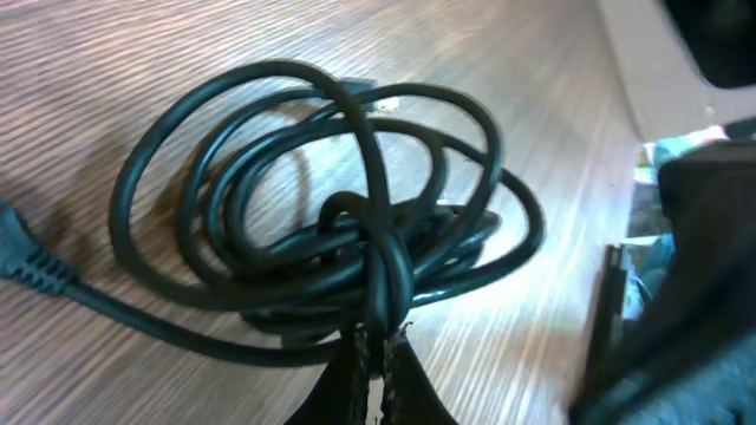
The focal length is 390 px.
| L/R of the black plug at pixel column 32, row 267 w.r.t. gripper | Left. |
